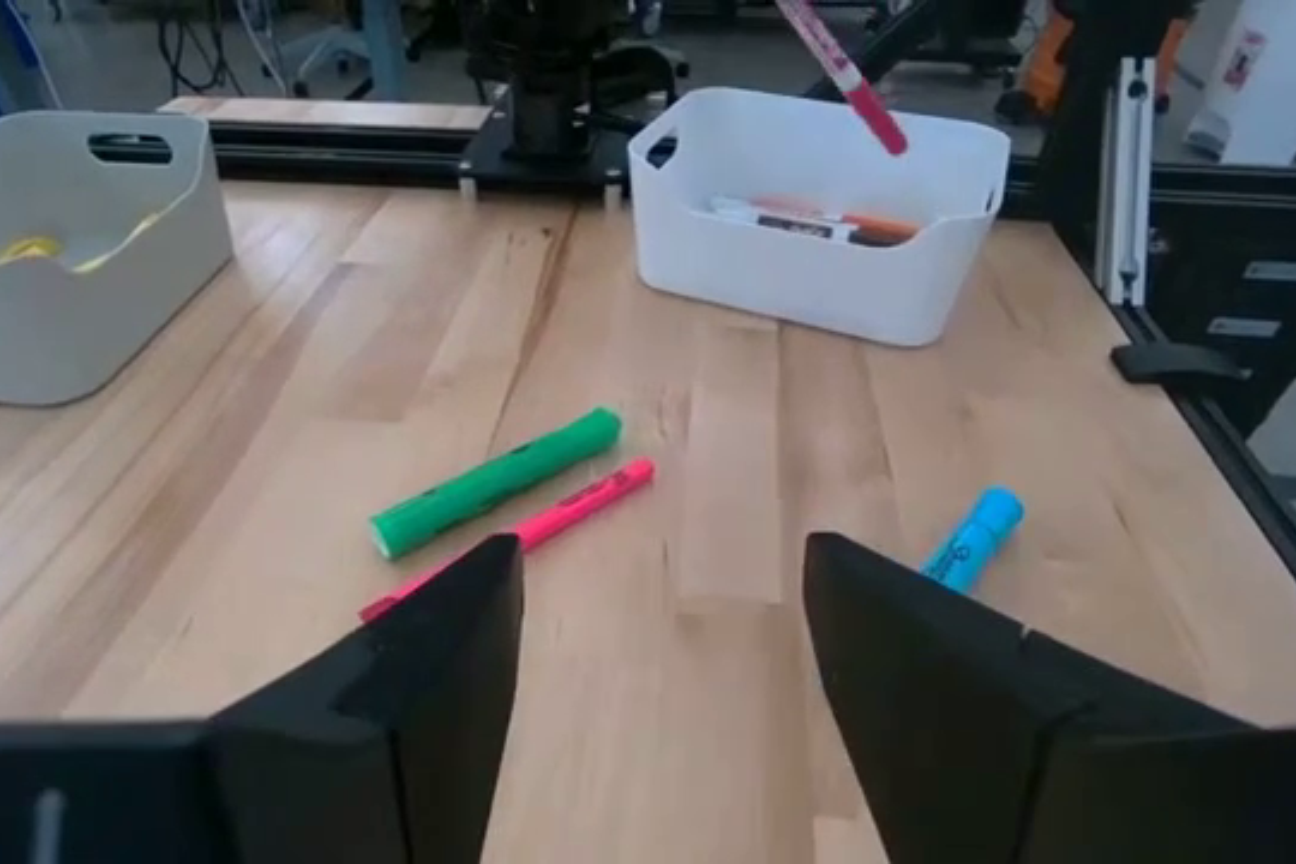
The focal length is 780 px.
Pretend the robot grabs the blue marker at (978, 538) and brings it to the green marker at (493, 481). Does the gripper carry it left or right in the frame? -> left
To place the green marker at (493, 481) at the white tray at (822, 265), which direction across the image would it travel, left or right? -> right
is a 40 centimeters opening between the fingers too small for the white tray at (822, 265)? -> nope
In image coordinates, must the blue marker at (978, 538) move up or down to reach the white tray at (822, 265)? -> up
